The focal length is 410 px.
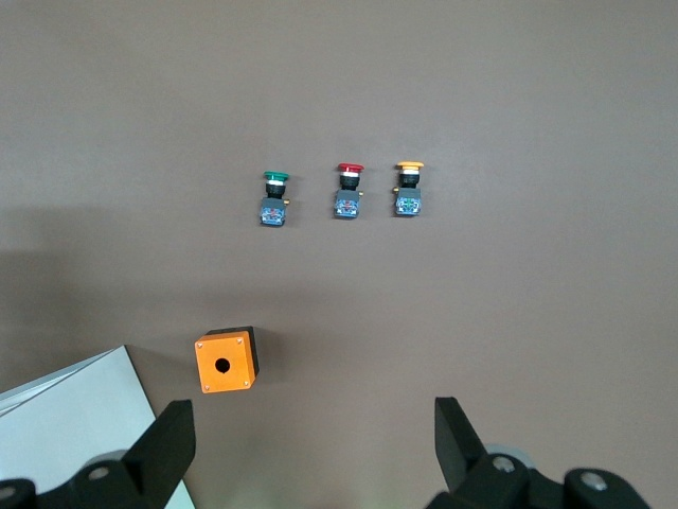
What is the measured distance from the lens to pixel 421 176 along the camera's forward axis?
62.3 centimetres

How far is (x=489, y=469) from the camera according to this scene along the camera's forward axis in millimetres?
103

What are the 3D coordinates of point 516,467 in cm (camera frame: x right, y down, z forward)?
(4.4, 5.2, 10.1)

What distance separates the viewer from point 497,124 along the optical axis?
61.2cm

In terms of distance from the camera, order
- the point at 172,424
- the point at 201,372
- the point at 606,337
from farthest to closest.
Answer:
the point at 606,337 > the point at 201,372 > the point at 172,424

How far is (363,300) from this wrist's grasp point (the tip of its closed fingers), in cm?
48.1

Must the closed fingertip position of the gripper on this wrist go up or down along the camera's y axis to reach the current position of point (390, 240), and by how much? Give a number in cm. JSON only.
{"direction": "up", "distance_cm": 8.4}

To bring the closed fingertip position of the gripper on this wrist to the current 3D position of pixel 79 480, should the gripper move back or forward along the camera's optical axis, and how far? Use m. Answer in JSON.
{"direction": "back", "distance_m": 0.062}

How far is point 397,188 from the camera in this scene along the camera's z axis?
0.624 metres

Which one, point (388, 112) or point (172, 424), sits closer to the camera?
point (172, 424)

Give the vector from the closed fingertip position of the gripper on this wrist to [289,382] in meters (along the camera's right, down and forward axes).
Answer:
(-0.072, 0.143, 0.494)

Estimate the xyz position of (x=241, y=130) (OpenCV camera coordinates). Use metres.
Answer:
(-0.152, -0.189, 0.619)

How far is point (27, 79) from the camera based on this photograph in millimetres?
616

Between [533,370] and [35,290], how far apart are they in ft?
2.639

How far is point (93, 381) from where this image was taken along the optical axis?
546 millimetres

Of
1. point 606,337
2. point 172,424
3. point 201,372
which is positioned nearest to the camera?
point 172,424

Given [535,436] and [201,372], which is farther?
[535,436]

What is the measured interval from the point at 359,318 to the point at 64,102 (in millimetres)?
561

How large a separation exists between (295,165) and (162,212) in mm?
218

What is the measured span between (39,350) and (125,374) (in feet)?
0.532

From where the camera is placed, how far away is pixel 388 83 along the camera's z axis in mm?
609

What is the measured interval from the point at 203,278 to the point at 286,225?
0.155 meters

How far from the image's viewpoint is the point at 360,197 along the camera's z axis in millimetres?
628

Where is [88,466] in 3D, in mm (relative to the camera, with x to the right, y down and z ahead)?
(-65, 54, 105)

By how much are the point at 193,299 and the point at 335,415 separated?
0.962ft

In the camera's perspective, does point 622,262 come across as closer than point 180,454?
No

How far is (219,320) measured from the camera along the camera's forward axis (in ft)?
2.128
